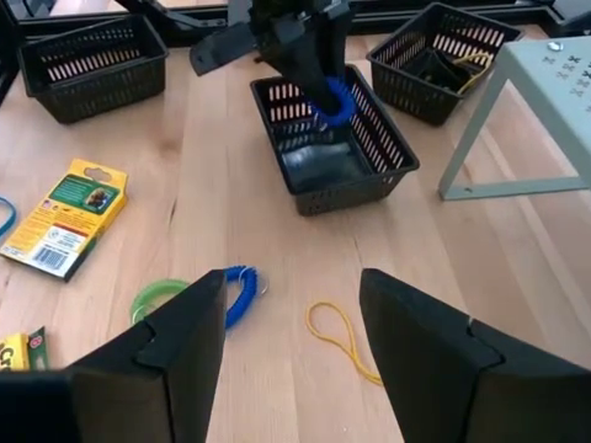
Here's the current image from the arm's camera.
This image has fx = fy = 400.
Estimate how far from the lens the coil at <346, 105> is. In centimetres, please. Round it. The camera is 35cm from the coil at <346, 105>.
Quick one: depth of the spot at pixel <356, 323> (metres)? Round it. I'd say 0.31m.
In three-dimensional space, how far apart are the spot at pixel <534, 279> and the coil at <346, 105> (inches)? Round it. 8in
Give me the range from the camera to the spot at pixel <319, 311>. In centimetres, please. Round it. Estimated at 32cm.
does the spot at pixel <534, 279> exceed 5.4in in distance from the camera yes
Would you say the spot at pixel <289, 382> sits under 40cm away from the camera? yes
